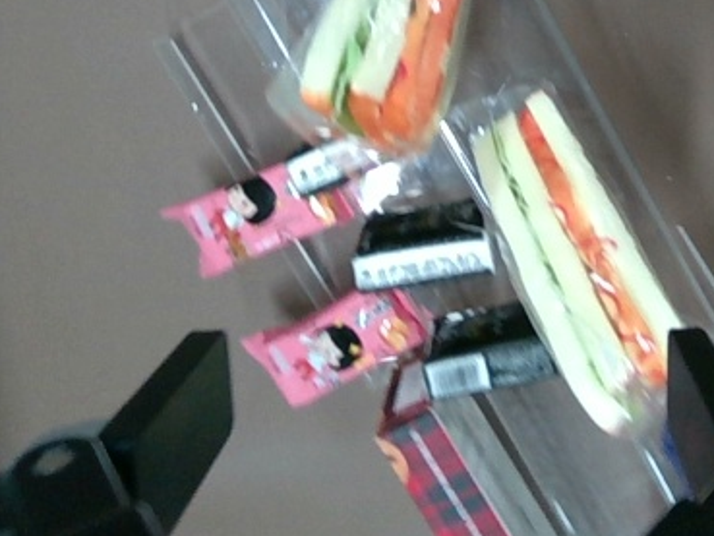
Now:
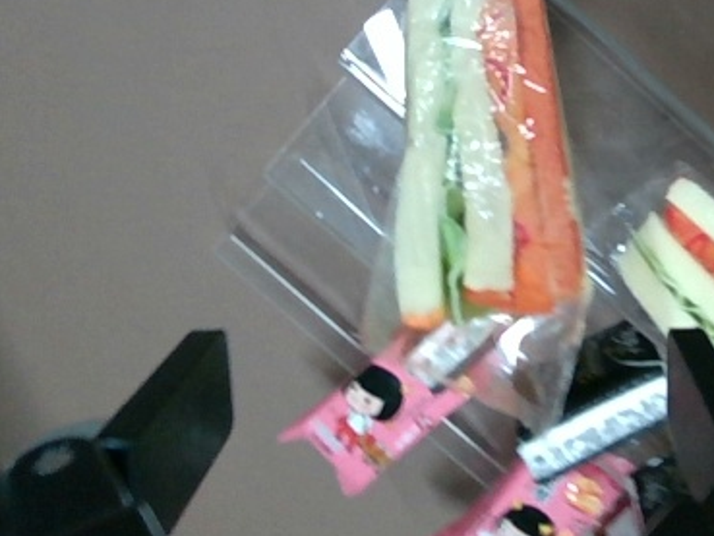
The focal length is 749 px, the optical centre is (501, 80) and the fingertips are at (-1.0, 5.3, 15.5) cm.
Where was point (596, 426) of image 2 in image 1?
[418, 263]
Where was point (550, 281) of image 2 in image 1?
[410, 106]
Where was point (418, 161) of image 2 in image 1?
out of view
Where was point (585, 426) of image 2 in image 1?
[409, 260]
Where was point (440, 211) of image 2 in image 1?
[350, 34]
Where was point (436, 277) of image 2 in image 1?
[332, 73]
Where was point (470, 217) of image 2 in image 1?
[370, 46]
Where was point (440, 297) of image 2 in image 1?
[330, 88]
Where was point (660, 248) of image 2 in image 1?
[507, 137]
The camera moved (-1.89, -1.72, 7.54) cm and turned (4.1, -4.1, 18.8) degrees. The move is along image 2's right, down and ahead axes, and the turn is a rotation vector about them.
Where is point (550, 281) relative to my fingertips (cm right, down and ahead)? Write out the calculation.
In image 1: (410, 106)
Lens distortion: small
With the camera's turn undone = (410, 106) rotated by (-4.1, 4.1, -18.8) degrees = (485, 178)
Disparity in y = 178 - 281 = -103 px
Pixels from centre = 178 - 80 = 98 px
Depth = (focal length × move down - pixels from centre × move ahead) / disparity = (749 × (-1.72) - 98 × 7.54) / (-103) = (-1288.28 - 738.92) / (-103) = -2027.2 / (-103) = 19.7 cm
Right of the camera = (x - centre x) × depth / focal length = (550 - 501) × 19.7 / 749 = 1.3 cm
Down from the camera = (y - centre y) × depth / focal length = (281 - 80) × 19.7 / 749 = 5.3 cm
Offset = (right, down, depth) - fingertips = (1.3, 5.3, 19.7) - (-1.0, 5.3, 15.5) = (2.3, 0.0, 4.2) cm
Between the fingers? no
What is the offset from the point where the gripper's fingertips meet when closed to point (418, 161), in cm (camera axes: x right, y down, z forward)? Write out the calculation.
In image 1: out of view, so can't triangulate
Estimated depth ≈ 21.7 cm
Right of the camera = (x - centre x) × depth / focal length = (418 - 501) × 21.7 / 749 = -2.4 cm
Down from the camera = (y - centre y) × depth / focal length = (161 - 80) × 21.7 / 749 = 2.3 cm
Offset = (right, down, depth) - fingertips = (-2.4, 2.3, 21.7) - (-1.0, 5.3, 15.5) = (-1.4, -3.0, 6.2) cm
Between the fingers? no
